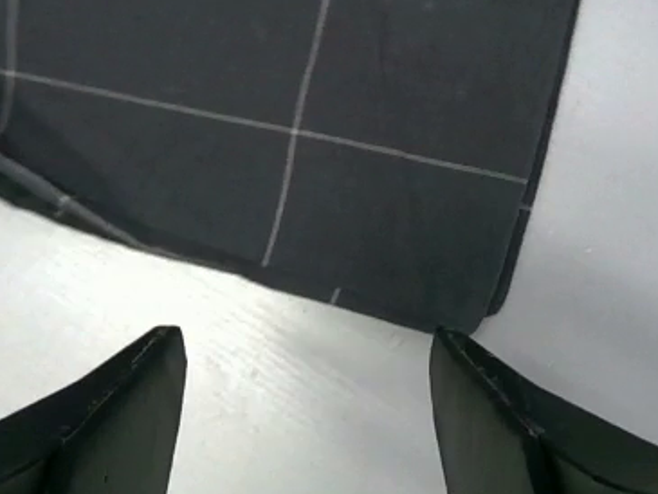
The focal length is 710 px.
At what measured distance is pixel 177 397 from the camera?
14.3cm

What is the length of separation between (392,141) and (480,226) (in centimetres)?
3.7

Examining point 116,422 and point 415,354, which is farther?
point 415,354

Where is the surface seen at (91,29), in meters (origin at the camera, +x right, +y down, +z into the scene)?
(-0.076, -0.070, 0.224)

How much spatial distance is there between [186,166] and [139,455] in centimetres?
13.0

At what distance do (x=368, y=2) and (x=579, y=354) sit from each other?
4.89 inches

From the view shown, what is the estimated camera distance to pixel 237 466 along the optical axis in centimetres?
23.4

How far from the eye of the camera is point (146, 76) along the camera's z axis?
224 mm

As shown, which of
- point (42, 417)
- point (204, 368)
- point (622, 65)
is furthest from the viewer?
point (204, 368)

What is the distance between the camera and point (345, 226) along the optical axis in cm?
22.2

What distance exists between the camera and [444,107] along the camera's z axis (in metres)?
0.22

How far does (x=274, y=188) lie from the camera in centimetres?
22.4

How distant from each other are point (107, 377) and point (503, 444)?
0.196 feet

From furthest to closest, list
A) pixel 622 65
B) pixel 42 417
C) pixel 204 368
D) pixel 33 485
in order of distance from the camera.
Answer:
pixel 204 368 > pixel 622 65 > pixel 42 417 > pixel 33 485

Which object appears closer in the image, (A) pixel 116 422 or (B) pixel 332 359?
(A) pixel 116 422

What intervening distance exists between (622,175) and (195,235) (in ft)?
0.43

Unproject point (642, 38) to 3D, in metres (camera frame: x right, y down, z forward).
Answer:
(0.091, -0.060, 0.207)

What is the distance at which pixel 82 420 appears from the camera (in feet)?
0.30

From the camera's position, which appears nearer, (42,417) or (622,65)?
(42,417)

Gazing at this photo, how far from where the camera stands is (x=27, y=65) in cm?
22.9

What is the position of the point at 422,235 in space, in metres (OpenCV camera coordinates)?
(0.029, -0.004, 0.220)

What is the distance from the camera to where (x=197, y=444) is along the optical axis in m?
0.23

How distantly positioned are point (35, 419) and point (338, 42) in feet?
0.52
